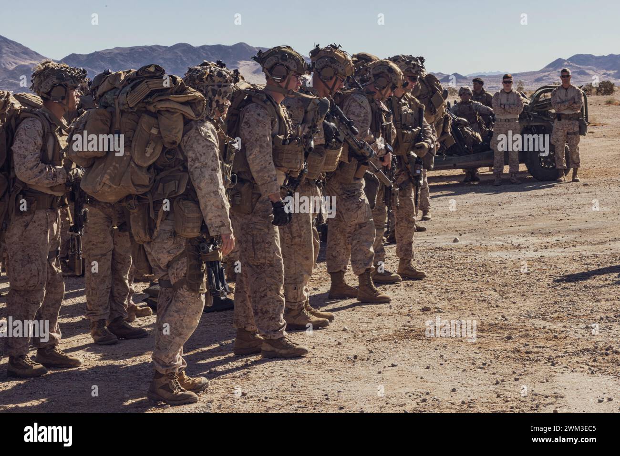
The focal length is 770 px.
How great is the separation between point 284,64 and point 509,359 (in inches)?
123

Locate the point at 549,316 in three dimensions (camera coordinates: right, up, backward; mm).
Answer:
(2347, -869, -7578)

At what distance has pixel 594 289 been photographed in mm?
8430

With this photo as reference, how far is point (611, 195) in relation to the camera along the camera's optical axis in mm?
14617

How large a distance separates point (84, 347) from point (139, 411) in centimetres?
210

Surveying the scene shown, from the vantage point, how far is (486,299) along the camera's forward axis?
8406 millimetres

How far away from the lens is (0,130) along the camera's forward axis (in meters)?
6.16

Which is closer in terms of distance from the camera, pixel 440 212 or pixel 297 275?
pixel 297 275

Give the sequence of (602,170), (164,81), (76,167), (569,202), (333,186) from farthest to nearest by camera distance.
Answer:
(602,170) > (569,202) > (333,186) > (76,167) > (164,81)

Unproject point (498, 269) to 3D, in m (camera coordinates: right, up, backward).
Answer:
(2.36, -0.52, -9.70)

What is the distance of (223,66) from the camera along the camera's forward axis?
242 inches

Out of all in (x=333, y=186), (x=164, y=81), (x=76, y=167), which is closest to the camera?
(x=164, y=81)

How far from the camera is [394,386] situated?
582 cm

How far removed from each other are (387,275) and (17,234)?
4.60 m

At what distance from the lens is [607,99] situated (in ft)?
140

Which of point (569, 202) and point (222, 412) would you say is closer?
point (222, 412)

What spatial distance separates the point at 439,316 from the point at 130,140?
387 centimetres

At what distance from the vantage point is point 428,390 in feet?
18.7

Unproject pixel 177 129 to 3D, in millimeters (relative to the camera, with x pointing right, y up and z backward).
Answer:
(-894, 667, -5230)

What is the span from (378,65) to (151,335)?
149 inches

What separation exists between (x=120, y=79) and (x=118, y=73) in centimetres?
25

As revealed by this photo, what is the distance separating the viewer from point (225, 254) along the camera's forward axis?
536cm

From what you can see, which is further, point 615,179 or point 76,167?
point 615,179
